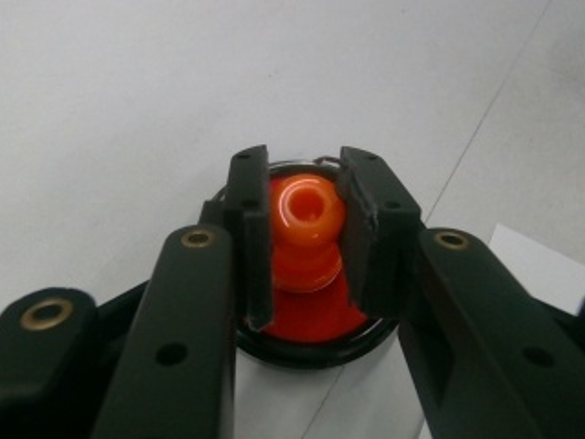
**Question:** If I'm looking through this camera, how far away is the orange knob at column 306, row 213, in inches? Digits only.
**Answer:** 4.1

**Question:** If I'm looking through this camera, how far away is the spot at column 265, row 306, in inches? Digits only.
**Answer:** 3.3

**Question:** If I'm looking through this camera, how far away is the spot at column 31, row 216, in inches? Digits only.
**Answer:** 5.2

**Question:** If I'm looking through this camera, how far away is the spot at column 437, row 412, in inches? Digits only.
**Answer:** 2.7

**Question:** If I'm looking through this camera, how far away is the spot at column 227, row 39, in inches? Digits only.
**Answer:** 7.2

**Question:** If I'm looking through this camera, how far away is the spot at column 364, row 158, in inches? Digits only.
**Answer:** 4.0

